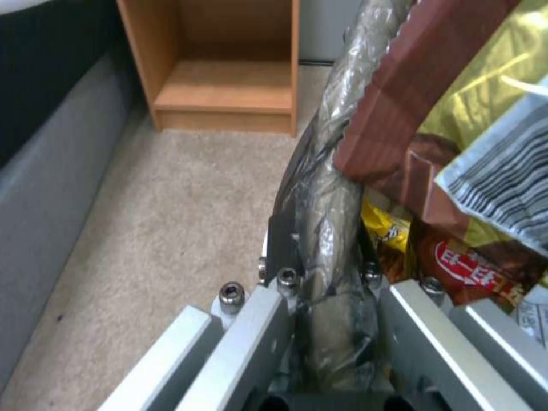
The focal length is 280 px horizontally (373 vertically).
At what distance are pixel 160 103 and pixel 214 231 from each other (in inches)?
13.13

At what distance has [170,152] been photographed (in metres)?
0.74

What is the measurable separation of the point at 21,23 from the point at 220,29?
573 mm

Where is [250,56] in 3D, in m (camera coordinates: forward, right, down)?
(0.871, -0.068, -0.355)

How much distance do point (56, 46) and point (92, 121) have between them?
6.04 inches

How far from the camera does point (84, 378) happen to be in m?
0.45

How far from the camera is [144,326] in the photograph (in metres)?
0.49

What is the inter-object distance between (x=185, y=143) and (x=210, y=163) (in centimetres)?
9.9

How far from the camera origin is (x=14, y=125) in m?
0.43

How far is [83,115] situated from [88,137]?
42mm

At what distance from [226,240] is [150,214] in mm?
184

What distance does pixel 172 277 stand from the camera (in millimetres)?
546

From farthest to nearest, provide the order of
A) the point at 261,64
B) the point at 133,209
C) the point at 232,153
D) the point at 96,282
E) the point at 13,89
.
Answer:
1. the point at 261,64
2. the point at 232,153
3. the point at 133,209
4. the point at 96,282
5. the point at 13,89

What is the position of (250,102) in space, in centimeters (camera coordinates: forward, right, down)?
(74.1, -5.8, -21.1)

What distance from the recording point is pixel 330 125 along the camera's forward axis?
0.373 feet

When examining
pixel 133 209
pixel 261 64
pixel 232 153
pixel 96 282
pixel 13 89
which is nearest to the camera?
pixel 13 89

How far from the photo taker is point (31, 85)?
458 mm

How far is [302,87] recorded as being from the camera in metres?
0.90

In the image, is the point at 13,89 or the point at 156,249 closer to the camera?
the point at 13,89

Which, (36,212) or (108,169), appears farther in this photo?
(108,169)

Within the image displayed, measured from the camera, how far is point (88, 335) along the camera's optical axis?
0.48 meters

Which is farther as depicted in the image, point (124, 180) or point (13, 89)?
point (124, 180)

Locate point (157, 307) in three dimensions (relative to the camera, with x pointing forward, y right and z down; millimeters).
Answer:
(513, -209, 134)
